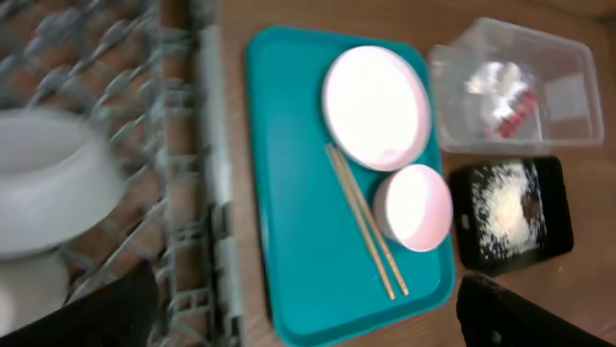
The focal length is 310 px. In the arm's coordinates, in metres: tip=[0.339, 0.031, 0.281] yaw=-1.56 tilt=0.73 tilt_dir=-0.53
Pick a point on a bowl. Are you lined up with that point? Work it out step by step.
Bowl: pixel (48, 183)
Where the gripper would land if it went straight down: (211, 242)
Error right in the picture ≈ -0.111 m
Error up in the picture ≈ 0.041 m
Picture right, in the arm's axes = (cos(yaw), sin(yaw)) = (cos(-1.56), sin(-1.56)) = (0.011, -1.000)
Picture up, in the arm's axes = (-sin(yaw), cos(yaw)) = (1.000, 0.011)
Move = error right * picture right + error up * picture up = -0.111 * (0.011, -1.000) + 0.041 * (1.000, 0.011) = (0.040, 0.111) m
Goal = tip + move = (0.339, 0.031) + (0.040, 0.111) = (0.379, 0.142) m
Length of the move = sqrt(0.040^2 + 0.111^2) = 0.118 m
Lined up (within 0.02 m)? 0.118 >= 0.02, so no
